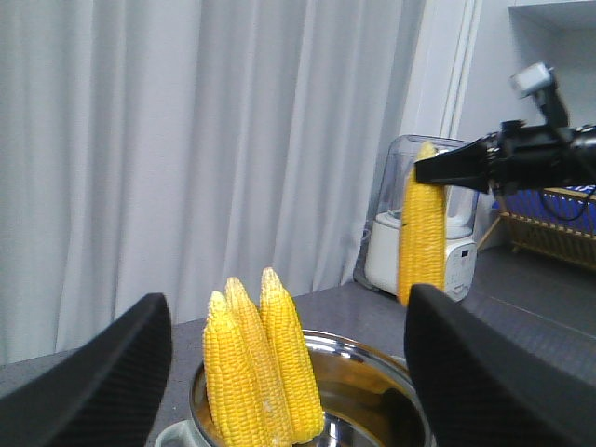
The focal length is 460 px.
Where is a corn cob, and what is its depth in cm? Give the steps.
Pixel: (421, 263)
Endpoints: (400, 238), (444, 239)
Size in pixels = sqrt((444 - 400)**2 + (239 - 238)**2) = 44 px
Physical size ~ 4.3 cm
Depth = focal length * physical size / size in pixels = 460 * 4.3 / 44 = 45.0 cm
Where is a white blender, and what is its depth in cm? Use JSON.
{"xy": [382, 256], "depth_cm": 103.0}
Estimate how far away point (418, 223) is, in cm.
46.3
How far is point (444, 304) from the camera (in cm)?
10.3
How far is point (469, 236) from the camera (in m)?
1.02
